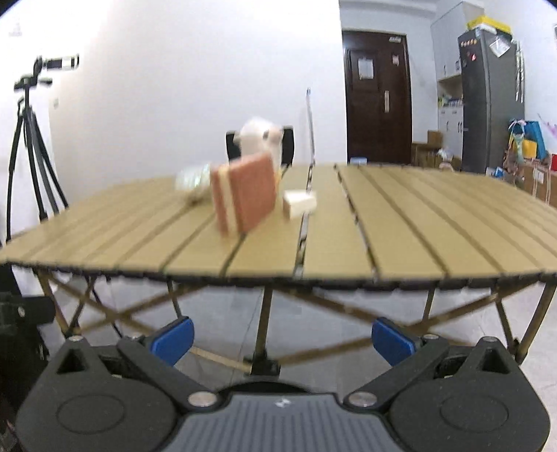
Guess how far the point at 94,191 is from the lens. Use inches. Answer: 84.8
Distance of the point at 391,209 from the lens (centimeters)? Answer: 33.1
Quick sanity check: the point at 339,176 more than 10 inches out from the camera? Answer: yep
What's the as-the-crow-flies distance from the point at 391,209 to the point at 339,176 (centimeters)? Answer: 23.2
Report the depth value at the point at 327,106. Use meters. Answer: 1.693
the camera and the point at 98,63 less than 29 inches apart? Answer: nope
